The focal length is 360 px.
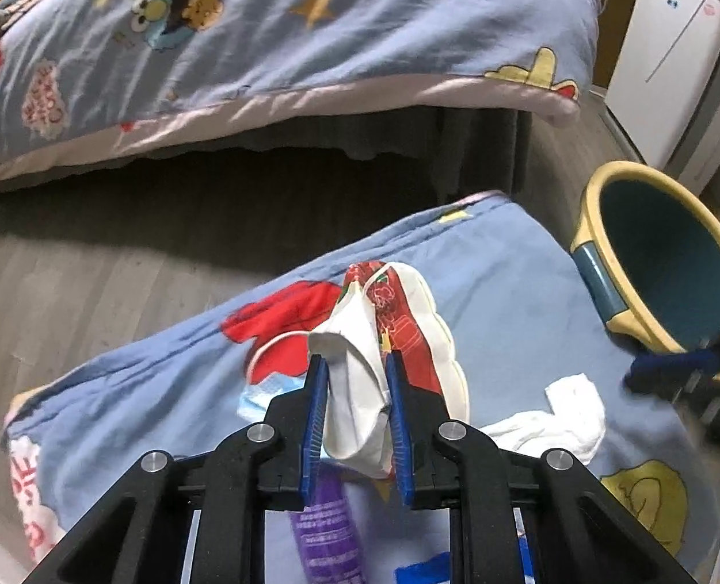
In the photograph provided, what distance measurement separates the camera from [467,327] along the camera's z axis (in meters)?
0.236

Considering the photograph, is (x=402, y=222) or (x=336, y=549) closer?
(x=336, y=549)

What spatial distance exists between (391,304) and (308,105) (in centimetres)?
27.2

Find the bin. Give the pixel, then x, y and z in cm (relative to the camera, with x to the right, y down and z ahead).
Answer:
(663, 266), at (41.4, -3.0, 35.1)

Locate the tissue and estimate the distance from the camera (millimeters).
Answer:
[554,425], 177 millimeters

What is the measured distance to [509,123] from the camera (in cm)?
37.4

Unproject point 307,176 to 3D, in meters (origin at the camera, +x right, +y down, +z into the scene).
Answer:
(-0.101, -0.219, 0.646)

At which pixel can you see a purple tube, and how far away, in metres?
(330, 548), 0.146 metres

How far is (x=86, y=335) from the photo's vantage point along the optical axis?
0.481 meters

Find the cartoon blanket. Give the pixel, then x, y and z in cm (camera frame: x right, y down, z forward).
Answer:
(502, 272), at (10.9, -1.4, 25.4)

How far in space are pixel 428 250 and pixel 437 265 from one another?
14 mm

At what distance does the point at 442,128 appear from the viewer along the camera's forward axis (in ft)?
1.292

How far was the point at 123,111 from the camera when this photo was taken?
384mm

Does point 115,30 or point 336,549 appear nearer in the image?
point 336,549

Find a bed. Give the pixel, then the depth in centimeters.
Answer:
(242,42), 31.6 centimeters

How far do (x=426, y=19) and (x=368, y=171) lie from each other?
408mm

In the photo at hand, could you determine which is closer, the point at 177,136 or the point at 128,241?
the point at 177,136

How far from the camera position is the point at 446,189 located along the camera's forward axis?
450 mm

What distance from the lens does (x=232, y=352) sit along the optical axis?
216mm

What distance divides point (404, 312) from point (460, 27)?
0.250 meters

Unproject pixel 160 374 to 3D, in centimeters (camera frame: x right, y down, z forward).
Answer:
(-13.3, 5.6, 20.6)

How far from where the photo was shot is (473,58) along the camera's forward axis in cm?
23.4
